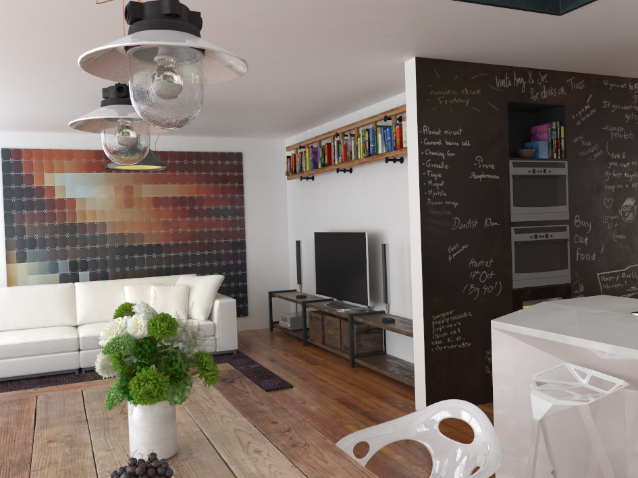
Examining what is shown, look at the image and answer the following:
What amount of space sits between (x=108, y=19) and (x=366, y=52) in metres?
1.65

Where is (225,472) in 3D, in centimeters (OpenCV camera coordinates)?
(-24, 61, 157)

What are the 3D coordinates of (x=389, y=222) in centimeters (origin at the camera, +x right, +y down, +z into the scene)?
(67, -16, 561)

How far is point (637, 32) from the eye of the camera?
12.3 ft

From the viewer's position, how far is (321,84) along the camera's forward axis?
4.89m

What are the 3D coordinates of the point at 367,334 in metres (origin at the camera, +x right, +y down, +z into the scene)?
(0.47, 0.92, 5.76)

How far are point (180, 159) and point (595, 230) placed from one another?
4.83 metres

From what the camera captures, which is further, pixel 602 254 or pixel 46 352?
pixel 46 352

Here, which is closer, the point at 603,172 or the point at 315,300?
the point at 603,172

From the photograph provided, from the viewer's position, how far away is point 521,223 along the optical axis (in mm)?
4538

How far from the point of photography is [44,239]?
22.4 feet

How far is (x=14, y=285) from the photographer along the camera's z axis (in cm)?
672

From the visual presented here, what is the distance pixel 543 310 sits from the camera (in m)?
3.05

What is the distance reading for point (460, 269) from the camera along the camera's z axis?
4.32m

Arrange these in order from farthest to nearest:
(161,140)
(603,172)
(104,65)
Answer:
(161,140), (603,172), (104,65)

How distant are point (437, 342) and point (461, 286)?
0.45m

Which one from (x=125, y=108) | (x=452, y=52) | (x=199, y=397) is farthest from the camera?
(x=452, y=52)

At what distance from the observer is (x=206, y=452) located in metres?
1.72

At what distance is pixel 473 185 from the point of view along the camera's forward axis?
435 centimetres

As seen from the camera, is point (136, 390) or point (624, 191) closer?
point (136, 390)

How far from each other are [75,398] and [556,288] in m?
3.66

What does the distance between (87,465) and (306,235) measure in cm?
589

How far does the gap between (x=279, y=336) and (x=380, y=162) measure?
2740 mm
